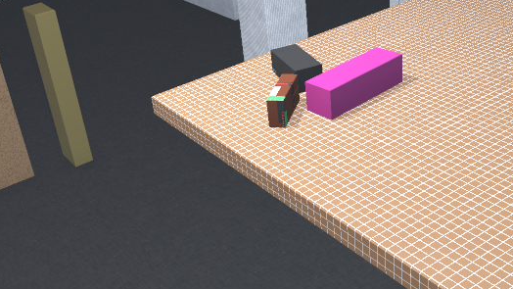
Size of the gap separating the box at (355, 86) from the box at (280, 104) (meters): 0.016 m
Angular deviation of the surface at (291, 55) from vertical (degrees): 90°
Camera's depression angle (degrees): 30°
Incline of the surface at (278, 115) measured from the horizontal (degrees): 90°
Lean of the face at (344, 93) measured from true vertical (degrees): 0°
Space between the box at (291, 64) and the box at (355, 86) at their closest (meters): 0.032 m
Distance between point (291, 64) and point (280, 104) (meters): 0.115 m
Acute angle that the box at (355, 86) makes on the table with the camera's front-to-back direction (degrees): 52°
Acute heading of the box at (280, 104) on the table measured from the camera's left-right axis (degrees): 74°
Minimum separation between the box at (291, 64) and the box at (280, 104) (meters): 0.018 m
